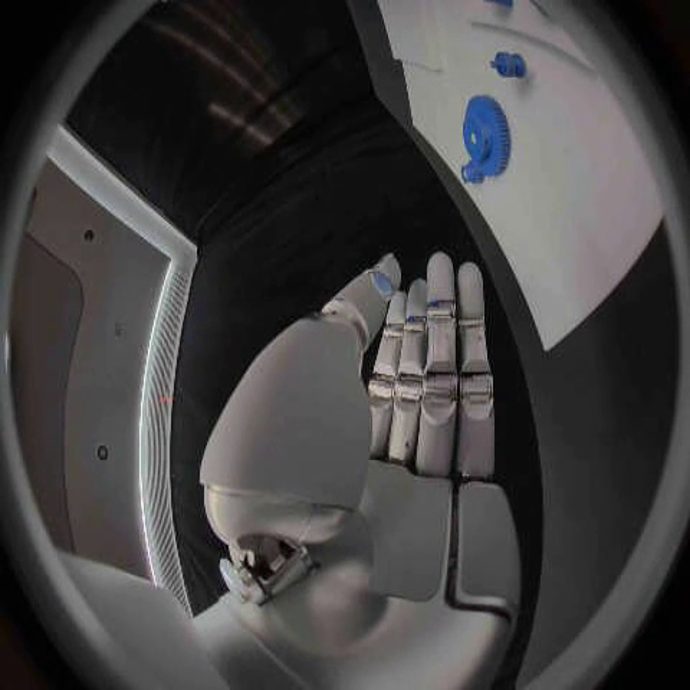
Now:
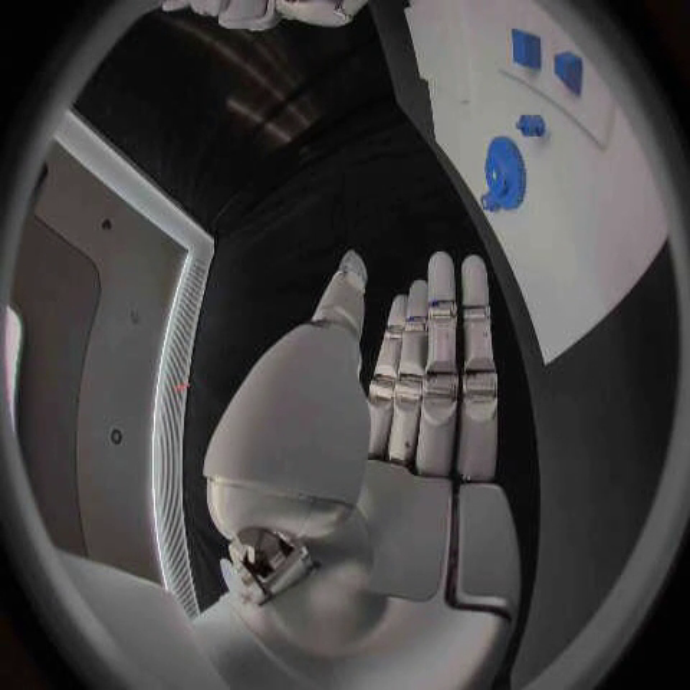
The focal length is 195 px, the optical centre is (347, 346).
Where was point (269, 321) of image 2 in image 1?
[252, 327]
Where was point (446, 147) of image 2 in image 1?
[423, 128]
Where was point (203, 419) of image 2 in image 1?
[190, 430]
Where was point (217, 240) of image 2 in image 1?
[200, 247]
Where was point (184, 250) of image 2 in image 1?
[167, 259]
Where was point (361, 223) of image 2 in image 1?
[343, 222]
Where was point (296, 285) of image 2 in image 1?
[278, 289]
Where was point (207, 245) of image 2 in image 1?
[190, 252]
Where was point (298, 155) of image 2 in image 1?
[280, 158]
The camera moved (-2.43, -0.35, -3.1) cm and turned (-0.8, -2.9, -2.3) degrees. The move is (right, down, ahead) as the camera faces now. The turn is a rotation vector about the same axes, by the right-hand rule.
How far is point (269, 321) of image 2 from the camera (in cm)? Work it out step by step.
Match in image 1: (252, 327)
Lens distortion: too large to triangulate
Depth ≈ 102.3 cm
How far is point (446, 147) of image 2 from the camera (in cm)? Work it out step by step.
Match in image 1: (423, 128)
Lens distortion: too large to triangulate
Depth ≈ 26.1 cm
